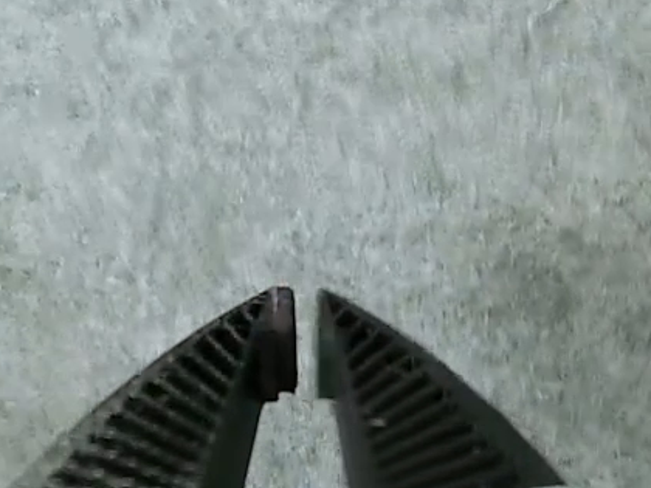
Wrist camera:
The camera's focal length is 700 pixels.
Quick one: depth of the point at 149,143? Reply in plain English. Answer: 231mm, roughly.
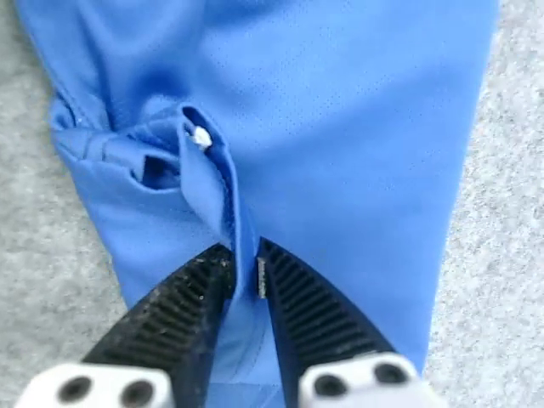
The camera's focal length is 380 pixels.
Quick one: depth of the point at 116,231? Reply in plain English. Answer: 132mm, roughly.
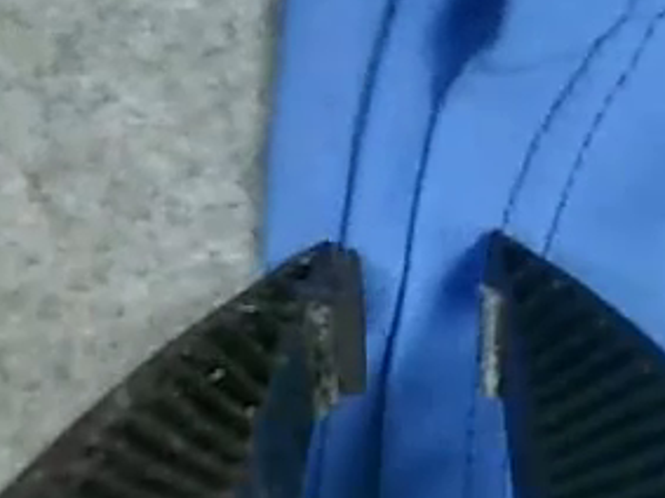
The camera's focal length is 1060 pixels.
Quick one: depth of the point at 165,393? Reply in plain English. Answer: 106mm, roughly.
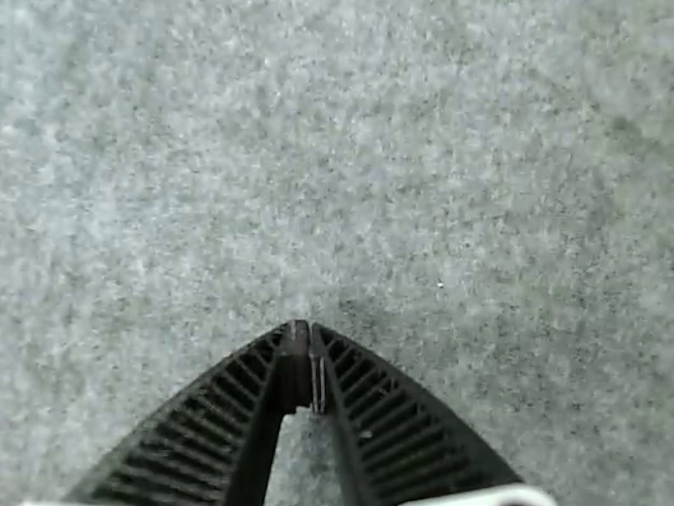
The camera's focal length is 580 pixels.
Quick one: depth of the point at 377,283? Reply in plain English. Answer: 128mm, roughly.
